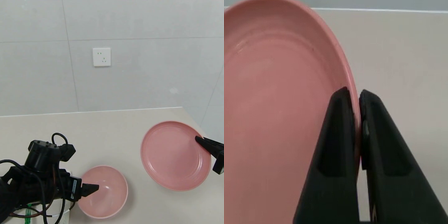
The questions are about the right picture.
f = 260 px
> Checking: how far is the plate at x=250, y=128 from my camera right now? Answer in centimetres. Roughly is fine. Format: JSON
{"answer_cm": 17}
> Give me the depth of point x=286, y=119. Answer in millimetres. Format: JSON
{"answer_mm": 156}
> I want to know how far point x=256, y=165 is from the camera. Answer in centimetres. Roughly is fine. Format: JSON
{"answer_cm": 16}
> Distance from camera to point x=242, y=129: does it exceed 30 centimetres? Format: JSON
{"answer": false}
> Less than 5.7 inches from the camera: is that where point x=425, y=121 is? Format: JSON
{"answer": false}
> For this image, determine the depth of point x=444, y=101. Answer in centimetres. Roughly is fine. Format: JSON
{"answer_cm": 36}
